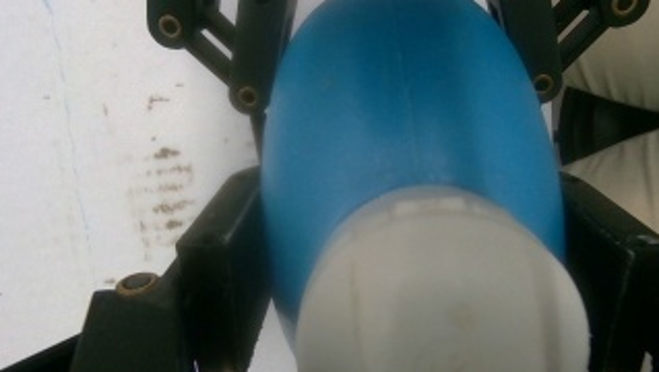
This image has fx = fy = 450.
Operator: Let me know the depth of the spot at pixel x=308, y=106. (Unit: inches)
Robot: 3.5 inches
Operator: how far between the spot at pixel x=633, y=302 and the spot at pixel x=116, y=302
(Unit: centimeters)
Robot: 8.0 centimeters
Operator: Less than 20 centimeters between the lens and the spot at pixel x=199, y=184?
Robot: no
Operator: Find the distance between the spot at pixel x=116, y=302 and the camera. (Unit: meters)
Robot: 0.068 meters
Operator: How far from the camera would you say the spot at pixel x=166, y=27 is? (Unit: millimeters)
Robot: 106 millimeters
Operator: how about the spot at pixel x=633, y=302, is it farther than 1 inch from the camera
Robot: yes
